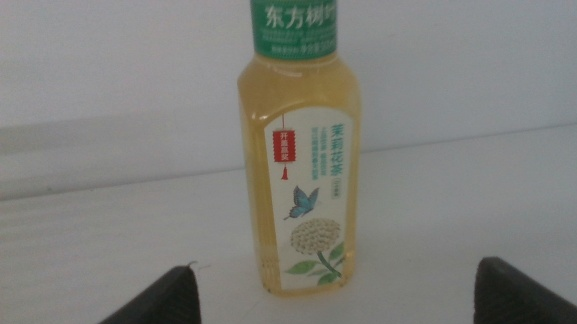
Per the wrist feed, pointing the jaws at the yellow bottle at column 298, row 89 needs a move up.
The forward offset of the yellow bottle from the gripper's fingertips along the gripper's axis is 107 millimeters.
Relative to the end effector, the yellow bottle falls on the left.
